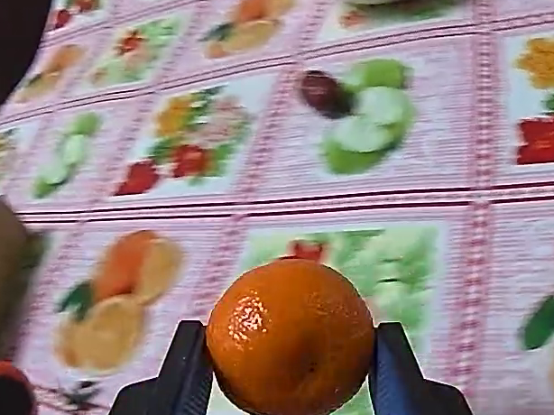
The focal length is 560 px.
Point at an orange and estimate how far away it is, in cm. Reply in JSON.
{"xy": [289, 332], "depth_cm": 10.7}
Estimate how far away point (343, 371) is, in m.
0.109
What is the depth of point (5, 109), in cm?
53.3
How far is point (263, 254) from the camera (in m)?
0.261
